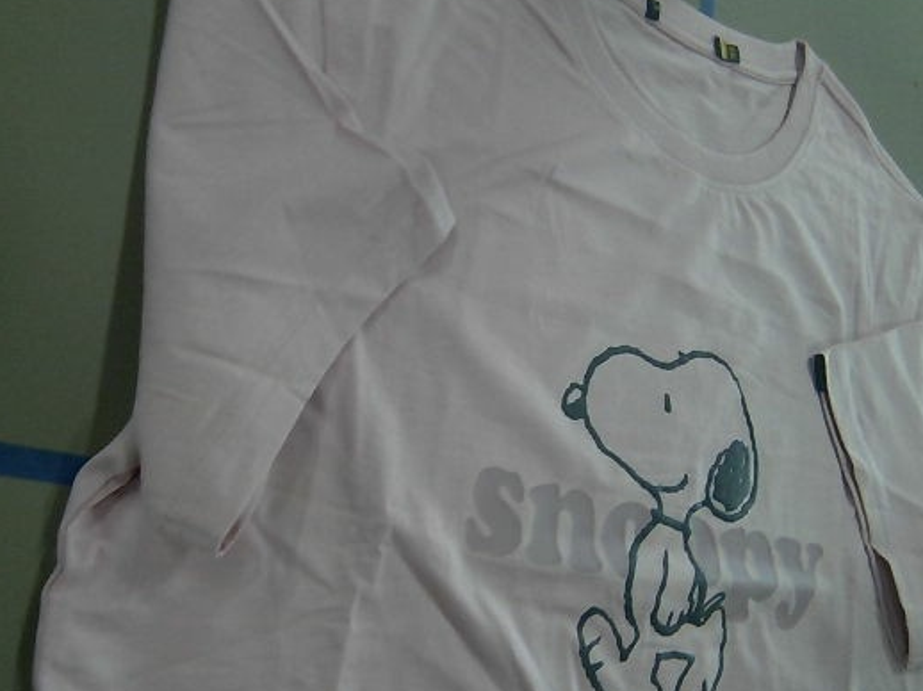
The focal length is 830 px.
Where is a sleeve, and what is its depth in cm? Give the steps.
Pixel: (287, 218)
Endpoints: (145, 253), (417, 268)
Apparent size = sqrt((417 - 145)^2 + (268 - 253)^2) = 272 px
Actual size: about 10.4 cm
Depth = focal length * actual size / apparent size = 830 * 10.4 / 272 = 31.7 cm
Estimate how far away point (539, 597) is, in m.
0.333
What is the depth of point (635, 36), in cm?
40.0
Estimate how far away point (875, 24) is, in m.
0.502
